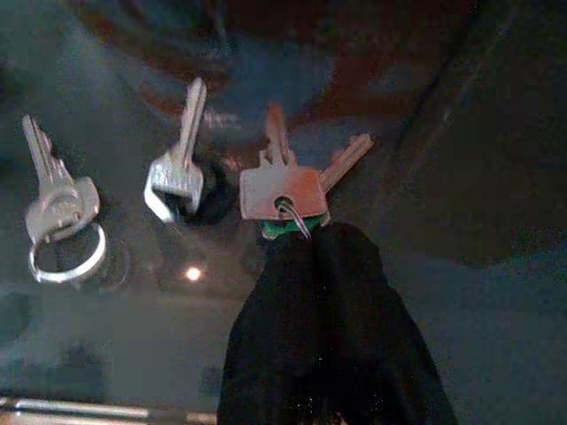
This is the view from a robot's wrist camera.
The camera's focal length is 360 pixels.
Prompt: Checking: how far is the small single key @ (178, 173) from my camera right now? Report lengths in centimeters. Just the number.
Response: 11.6

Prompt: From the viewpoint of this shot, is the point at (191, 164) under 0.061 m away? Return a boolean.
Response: False

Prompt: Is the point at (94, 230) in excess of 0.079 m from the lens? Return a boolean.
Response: True

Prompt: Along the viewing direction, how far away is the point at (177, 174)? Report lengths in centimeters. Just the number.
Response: 11.6

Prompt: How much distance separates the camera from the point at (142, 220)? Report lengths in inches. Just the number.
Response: 5.0

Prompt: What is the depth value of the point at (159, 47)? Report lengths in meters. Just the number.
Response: 0.153

